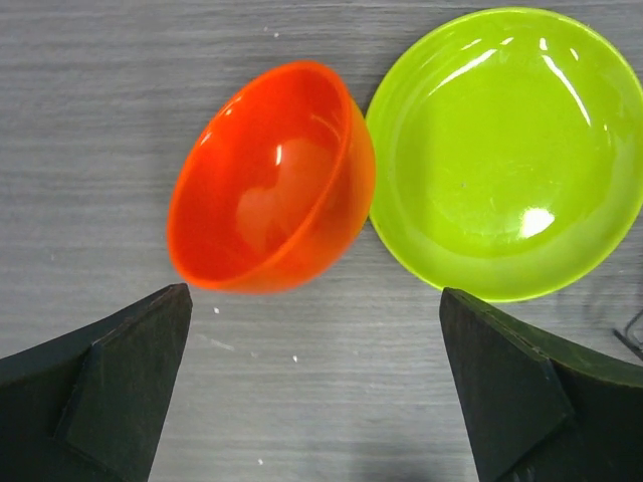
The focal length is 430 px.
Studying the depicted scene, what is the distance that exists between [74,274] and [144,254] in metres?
0.046

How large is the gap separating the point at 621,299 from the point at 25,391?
0.286 metres

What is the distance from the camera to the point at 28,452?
0.222 ft

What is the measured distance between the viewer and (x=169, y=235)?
0.685 ft

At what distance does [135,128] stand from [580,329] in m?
0.285

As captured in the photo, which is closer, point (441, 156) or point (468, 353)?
point (468, 353)

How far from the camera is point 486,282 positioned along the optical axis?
0.240m

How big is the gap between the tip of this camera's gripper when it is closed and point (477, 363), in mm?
58

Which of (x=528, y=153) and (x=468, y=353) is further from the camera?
(x=528, y=153)

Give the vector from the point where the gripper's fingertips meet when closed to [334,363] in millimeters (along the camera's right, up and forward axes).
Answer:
(11, -55, 113)

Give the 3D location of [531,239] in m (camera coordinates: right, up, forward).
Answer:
(0.118, 0.001, 0.242)

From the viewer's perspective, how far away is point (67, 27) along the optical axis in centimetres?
24.3

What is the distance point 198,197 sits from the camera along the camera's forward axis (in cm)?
22.2

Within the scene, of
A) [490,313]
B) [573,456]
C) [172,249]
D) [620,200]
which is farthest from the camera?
[620,200]

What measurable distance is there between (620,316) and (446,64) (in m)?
0.176

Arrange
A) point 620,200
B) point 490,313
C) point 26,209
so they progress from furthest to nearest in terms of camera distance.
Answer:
point 26,209 → point 620,200 → point 490,313

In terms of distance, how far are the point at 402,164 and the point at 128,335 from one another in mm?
176

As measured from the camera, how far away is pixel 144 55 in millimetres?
243

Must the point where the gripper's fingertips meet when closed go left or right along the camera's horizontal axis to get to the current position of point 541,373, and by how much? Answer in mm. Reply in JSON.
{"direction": "right", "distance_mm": 45}

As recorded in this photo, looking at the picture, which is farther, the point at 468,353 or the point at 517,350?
the point at 468,353

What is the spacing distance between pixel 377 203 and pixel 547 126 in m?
0.102

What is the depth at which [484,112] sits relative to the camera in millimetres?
235

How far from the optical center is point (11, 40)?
24.6 cm

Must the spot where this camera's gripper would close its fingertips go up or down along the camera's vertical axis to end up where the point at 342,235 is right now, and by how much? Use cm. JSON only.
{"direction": "up", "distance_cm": 2.1}

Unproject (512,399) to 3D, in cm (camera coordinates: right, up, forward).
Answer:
(4.2, -3.4, 9.4)

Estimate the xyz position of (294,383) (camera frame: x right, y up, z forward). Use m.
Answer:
(-0.016, -0.087, 0.265)

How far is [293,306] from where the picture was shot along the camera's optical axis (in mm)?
259
